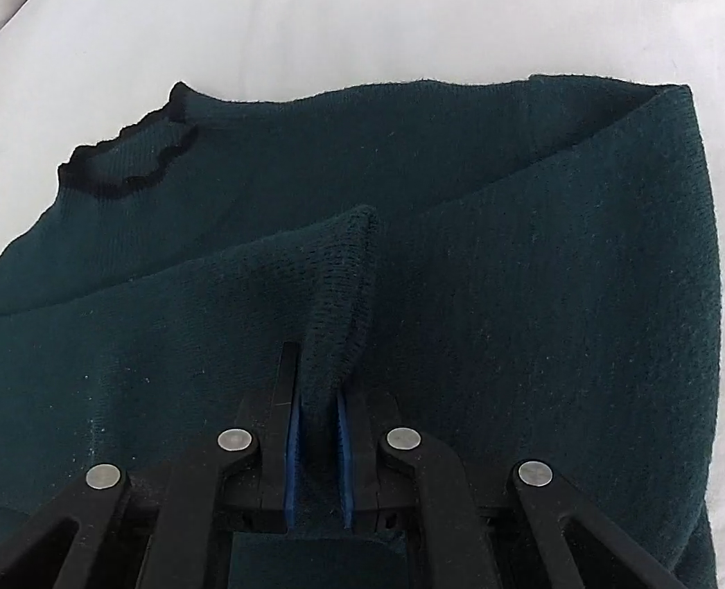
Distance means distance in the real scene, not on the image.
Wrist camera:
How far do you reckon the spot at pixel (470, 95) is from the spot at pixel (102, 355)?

7.2 in

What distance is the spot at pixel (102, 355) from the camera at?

6.2 in

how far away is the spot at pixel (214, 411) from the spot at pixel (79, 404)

3.1 in

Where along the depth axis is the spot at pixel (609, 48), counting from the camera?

5.3 in

